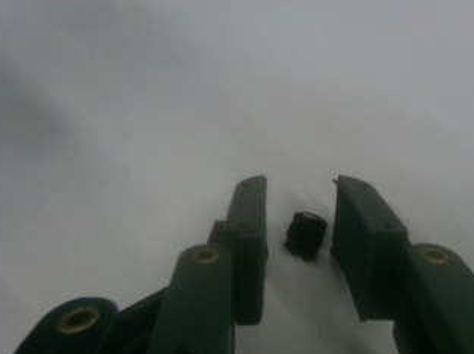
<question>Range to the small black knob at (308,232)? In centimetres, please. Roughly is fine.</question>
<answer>Its depth is about 11 cm.</answer>
